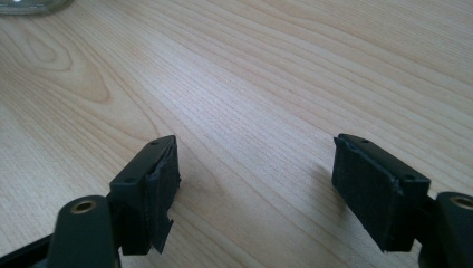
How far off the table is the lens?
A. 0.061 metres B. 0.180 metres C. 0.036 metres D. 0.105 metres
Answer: D
